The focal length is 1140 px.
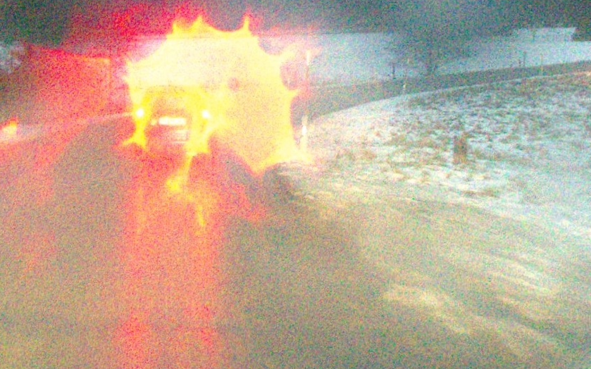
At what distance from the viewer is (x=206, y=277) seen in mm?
9783

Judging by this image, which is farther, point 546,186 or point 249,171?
point 249,171

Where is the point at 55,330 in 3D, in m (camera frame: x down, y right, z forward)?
(0.93, -1.59, 7.48)

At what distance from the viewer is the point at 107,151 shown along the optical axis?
70.3 ft

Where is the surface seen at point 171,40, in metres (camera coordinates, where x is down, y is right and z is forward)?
(-2.61, -2.35, 21.51)

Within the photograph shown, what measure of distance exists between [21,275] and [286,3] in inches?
608

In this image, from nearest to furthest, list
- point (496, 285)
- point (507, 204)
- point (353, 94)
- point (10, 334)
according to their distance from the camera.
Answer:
point (10, 334) < point (496, 285) < point (507, 204) < point (353, 94)

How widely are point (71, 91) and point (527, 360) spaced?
37309 mm

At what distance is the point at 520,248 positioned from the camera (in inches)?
471

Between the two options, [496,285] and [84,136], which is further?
[84,136]

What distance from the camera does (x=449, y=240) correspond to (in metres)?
12.6

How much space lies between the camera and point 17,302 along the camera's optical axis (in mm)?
8431

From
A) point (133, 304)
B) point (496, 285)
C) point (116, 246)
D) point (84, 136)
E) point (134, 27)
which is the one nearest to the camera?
point (133, 304)

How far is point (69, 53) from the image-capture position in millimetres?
46289

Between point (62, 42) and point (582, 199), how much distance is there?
31497mm

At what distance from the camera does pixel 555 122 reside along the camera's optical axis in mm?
40135

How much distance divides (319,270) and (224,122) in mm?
11418

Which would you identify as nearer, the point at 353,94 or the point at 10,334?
the point at 10,334

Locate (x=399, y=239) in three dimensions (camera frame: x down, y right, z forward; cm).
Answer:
(58, 114, 1303)

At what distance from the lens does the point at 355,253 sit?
11776 mm

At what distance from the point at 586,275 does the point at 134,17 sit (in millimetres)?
40908

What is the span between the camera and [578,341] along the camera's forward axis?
317 inches

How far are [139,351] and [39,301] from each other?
166cm
